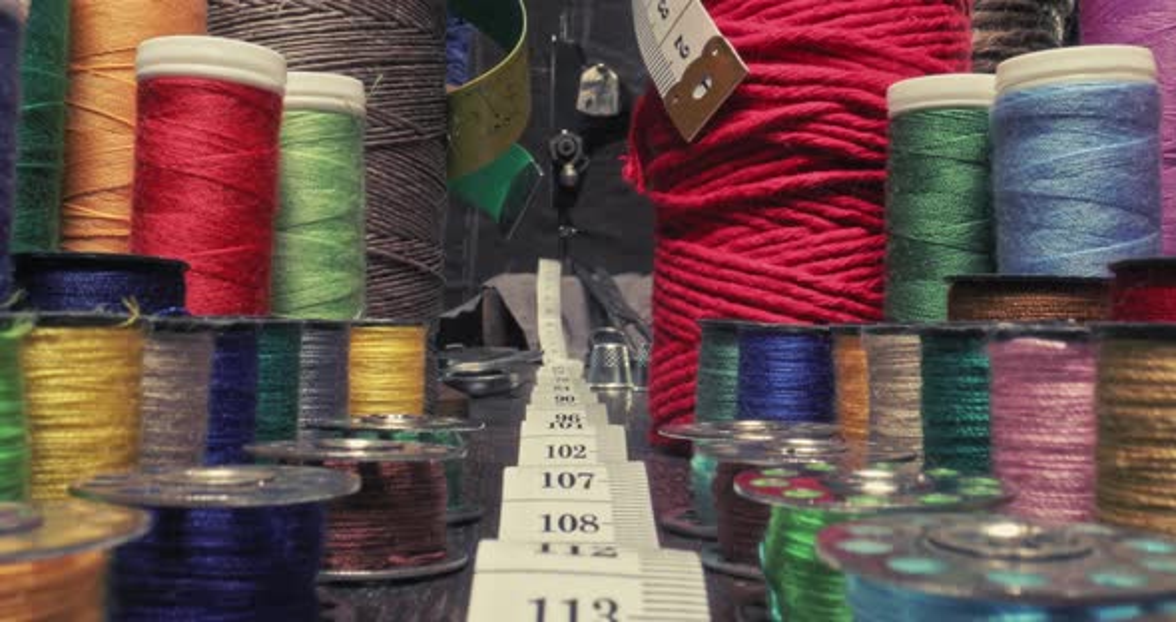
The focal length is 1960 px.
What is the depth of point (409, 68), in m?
0.341
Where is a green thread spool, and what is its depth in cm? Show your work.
Position in the image: (937, 190)
Opposite edges: (925, 319), (949, 74)
Apparent span = √((949 - 925)² + (319 - 74)²) = 246 px
Real span ≈ 3.4 cm
Distance from the camera = focal length · real span / apparent span = 1960 · 3.4 / 246 = 27.1 cm
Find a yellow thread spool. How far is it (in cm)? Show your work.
Position in the image: (80, 401)
Opposite edges: (64, 497), (92, 319)
Apparent span = √((92 - 64)² + (497 - 319)²) = 180 px
Real span ≈ 1.8 cm
Distance from the camera = focal length · real span / apparent span = 1960 · 1.8 / 180 = 19.6 cm
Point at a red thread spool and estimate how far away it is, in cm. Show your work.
Position in the image: (210, 166)
Opposite edges: (200, 36), (220, 313)
Apparent span = √((220 - 200)² + (313 - 36)²) = 278 px
Real span ≈ 3.7 cm
Distance from the camera = focal length · real span / apparent span = 1960 · 3.7 / 278 = 26.1 cm
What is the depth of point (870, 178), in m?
0.294
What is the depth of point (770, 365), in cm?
26.0
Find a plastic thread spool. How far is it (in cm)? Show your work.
Position in the image: (321, 200)
Opposite edges: (317, 317), (325, 74)
Apparent span = √((325 - 317)² + (317 - 74)²) = 243 px
Real span ≈ 3.6 cm
Distance from the camera = focal length · real span / apparent span = 1960 · 3.6 / 243 = 29.0 cm
